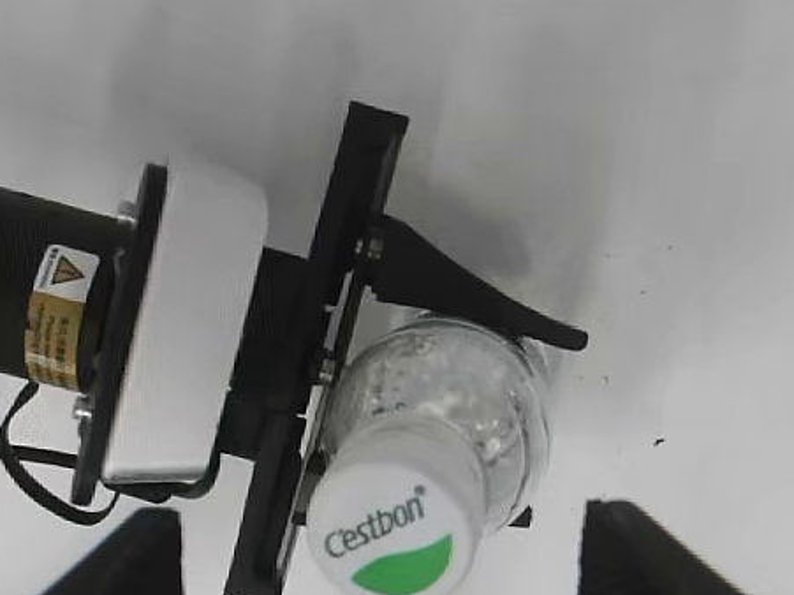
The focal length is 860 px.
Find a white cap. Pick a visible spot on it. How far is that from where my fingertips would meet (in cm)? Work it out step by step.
Where the fingertips would meet: at (383, 567), depth ~ 12.1 cm
White cap: at (397, 507), depth ~ 15.0 cm
Ahead = object depth - fingertip depth = 15.0 - 12.1 = 2.9 cm
Right of the fingertips ~ 0.2 cm
Down from the fingertips ~ -0.4 cm
Total distance = sqrt(ahead**2 + right**2 + down**2) = sqrt(2.9**2 + 0.2**2 + (-0.4)**2) = 2.9 cm
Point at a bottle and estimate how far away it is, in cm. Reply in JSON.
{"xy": [435, 426], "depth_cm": 16.4}
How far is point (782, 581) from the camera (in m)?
0.32
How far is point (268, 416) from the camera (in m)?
0.24
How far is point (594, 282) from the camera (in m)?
0.31
